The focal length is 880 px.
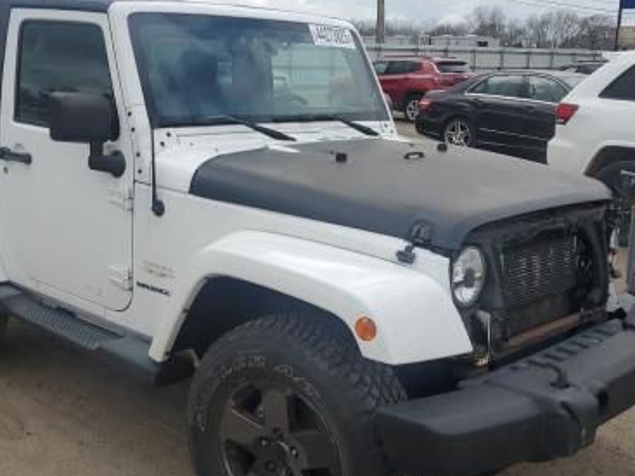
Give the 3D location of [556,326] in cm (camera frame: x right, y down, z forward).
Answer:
(91, 34, 339)

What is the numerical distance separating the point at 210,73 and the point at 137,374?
138 cm

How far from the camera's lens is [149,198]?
11.8 ft

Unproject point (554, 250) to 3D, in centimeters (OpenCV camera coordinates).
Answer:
(90, 5, 341)

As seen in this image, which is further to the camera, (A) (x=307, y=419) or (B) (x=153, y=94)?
(B) (x=153, y=94)

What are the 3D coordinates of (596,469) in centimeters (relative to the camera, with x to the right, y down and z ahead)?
(129, 108, 412)

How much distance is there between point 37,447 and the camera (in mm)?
4057

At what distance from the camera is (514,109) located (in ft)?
42.9

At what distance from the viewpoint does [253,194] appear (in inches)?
129

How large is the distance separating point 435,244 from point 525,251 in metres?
0.53

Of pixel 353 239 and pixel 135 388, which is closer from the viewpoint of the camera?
pixel 353 239

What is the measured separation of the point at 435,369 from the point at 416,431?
50 cm

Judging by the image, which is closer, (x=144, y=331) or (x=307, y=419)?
(x=307, y=419)

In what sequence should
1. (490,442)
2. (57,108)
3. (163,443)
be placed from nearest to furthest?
(490,442)
(57,108)
(163,443)

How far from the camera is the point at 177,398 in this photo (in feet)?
15.3

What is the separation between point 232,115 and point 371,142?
26.6 inches

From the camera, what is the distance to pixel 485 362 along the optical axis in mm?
2985

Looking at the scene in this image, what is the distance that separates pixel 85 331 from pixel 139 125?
1.00 m

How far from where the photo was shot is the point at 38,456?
3.97 metres

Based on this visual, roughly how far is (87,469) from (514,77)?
37.5 ft

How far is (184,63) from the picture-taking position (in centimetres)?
386

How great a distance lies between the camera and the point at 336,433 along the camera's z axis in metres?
2.77

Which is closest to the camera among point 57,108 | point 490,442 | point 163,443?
point 490,442
